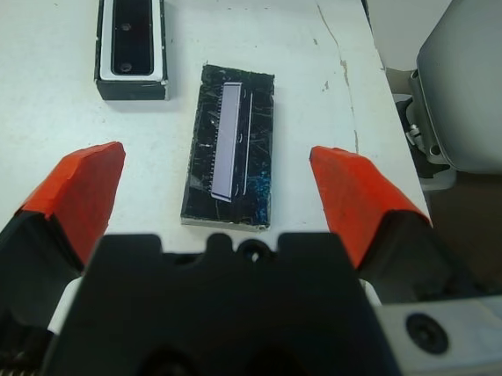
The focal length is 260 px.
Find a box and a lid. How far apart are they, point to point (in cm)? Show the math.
Box: pixel (105, 37), depth ~ 18.7 cm
Lid: pixel (228, 151), depth ~ 16.7 cm
Difference across the image ~ 11.9 cm
Depth difference = 18.7 - 16.7 = 2.0 cm
Total distance = sqrt(difference across the image**2 + depth difference**2) = sqrt(11.9**2 + 2.0**2) = 12.1 cm
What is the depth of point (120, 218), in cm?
16.9
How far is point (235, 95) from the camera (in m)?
0.181
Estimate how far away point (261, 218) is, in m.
0.155
